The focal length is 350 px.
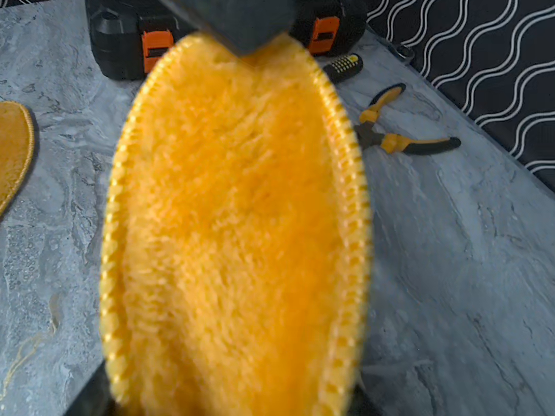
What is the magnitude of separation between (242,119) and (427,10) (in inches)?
22.49

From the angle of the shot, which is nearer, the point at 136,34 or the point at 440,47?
the point at 136,34

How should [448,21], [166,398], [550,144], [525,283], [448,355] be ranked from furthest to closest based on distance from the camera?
[448,21]
[550,144]
[525,283]
[448,355]
[166,398]

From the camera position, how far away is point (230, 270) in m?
0.09

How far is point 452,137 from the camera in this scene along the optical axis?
1.629 feet

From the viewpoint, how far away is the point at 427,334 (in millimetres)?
350

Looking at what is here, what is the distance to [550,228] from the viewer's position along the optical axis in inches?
18.14

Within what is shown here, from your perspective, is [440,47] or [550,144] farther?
[440,47]

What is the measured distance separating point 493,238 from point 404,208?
0.326ft

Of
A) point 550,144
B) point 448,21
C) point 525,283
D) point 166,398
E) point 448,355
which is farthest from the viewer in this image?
point 448,21

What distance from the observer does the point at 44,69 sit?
0.38 meters

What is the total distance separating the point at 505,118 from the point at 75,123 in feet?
1.82

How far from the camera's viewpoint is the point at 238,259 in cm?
8.9

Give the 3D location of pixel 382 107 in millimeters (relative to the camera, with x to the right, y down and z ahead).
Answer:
(140, -132, 496)

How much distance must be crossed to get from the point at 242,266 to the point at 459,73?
0.57 m

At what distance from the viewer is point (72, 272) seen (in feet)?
0.92

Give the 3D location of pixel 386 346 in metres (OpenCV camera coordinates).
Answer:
(0.089, 0.108, 0.333)

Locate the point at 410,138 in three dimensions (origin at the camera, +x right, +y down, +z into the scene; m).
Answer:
(0.164, -0.085, 0.468)

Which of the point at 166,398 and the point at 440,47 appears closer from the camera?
the point at 166,398

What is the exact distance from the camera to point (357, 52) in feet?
1.83

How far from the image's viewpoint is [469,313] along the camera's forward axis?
0.37 meters

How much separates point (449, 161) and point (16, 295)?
490 mm
